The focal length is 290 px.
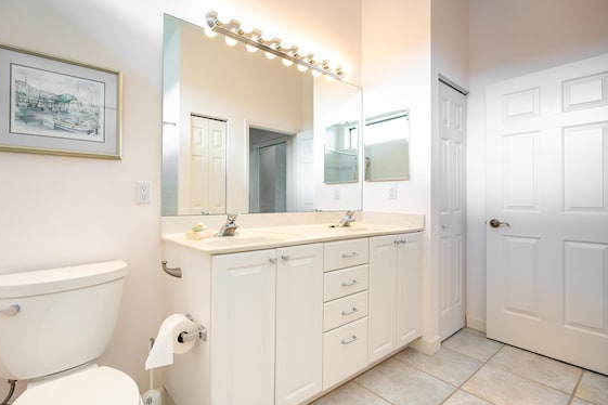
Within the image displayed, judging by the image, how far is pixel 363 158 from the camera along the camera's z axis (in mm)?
2484

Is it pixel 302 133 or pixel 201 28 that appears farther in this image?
pixel 302 133

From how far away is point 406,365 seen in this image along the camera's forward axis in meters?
1.94

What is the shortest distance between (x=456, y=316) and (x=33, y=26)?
3.18 m

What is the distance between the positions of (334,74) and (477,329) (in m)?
2.41

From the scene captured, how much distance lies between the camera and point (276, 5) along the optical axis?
1909 millimetres

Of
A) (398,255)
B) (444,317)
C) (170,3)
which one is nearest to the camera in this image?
(170,3)

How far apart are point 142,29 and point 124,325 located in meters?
1.46

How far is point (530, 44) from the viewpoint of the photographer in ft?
7.34

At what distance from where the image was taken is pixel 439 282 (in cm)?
219

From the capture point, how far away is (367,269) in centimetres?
169

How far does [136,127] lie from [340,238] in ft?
3.85

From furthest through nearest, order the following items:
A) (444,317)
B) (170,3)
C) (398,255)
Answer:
(444,317) → (398,255) → (170,3)

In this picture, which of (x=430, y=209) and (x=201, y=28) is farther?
(x=430, y=209)

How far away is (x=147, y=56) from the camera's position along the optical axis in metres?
1.38

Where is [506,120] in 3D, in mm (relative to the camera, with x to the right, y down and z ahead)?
(1553, -634, 2296)

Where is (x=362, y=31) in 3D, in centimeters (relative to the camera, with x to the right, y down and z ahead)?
(50, -149, 250)

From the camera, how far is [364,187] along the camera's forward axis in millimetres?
2455

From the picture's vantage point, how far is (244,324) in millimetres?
1160

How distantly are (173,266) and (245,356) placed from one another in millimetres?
534

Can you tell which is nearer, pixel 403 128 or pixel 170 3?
pixel 170 3

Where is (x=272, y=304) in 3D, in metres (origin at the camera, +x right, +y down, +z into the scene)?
(-0.14, 0.44, 1.24)

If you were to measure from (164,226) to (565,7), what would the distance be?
303 cm
